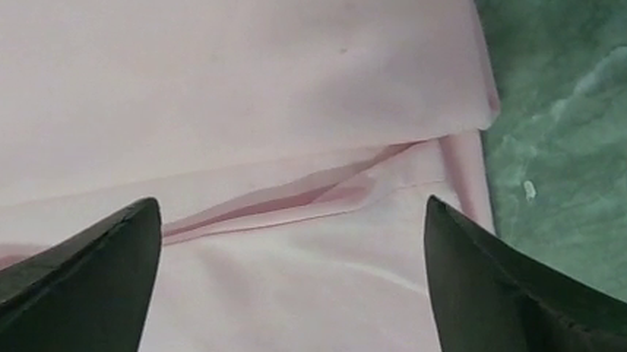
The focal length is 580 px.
**Along the gripper's pointing direction, how far is the fingertip plane from the pink cloth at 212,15?**
around 8.4 cm

**pointing line of jaws within 4 cm of the pink cloth
Answer yes or no.**
yes

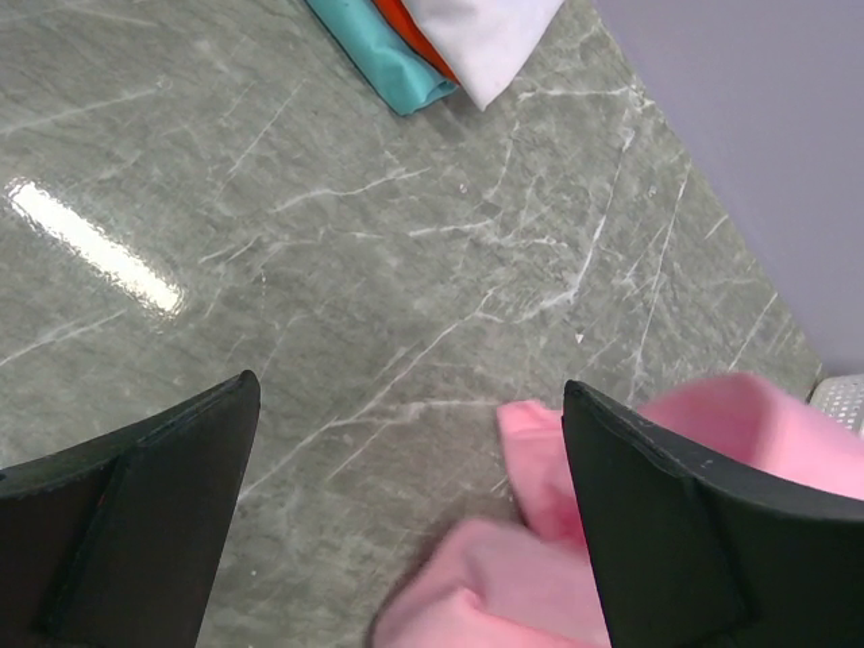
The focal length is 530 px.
**Along the gripper's pointing direction, how far is the fingertip plane from the cloth at 407,81?**
around 28.2 cm

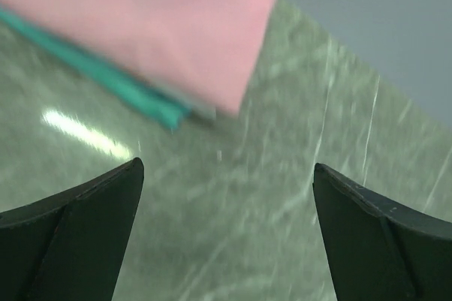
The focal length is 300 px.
**Along the gripper's pointing direction, how far is the fingertip plane from the pink cloth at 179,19?**
around 18.9 cm

